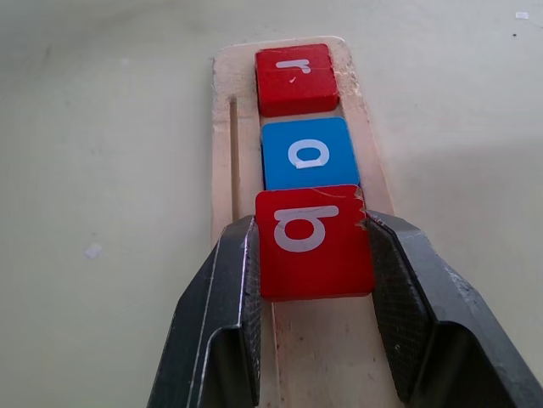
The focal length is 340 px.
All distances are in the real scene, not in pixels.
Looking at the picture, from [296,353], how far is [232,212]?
4.7 cm

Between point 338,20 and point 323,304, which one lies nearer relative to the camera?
point 323,304

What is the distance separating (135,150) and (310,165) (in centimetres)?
6.9

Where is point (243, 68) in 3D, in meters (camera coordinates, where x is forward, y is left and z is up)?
(0.142, 0.010, 0.057)

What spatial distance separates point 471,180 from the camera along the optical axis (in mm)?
117

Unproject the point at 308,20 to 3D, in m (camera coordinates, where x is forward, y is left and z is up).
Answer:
(0.161, -0.020, 0.088)

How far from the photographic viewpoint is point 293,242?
9.3cm

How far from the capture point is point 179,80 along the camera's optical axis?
0.478 feet

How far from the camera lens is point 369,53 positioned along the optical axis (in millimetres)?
148

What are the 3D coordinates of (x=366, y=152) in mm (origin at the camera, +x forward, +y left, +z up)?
(119, -35, 18)

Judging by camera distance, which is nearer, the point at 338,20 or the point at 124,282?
the point at 124,282

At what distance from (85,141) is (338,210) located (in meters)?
0.106

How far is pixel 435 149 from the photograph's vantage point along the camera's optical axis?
0.124 metres

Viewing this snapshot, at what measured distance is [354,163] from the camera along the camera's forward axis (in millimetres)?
112

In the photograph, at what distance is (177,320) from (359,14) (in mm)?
163

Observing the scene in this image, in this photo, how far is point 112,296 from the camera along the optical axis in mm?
105

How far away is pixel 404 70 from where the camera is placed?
0.469ft

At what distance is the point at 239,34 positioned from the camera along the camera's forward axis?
158mm

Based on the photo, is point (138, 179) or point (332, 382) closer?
point (332, 382)

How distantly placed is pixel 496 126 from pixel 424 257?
0.295 feet

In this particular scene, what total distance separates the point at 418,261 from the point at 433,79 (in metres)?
0.104
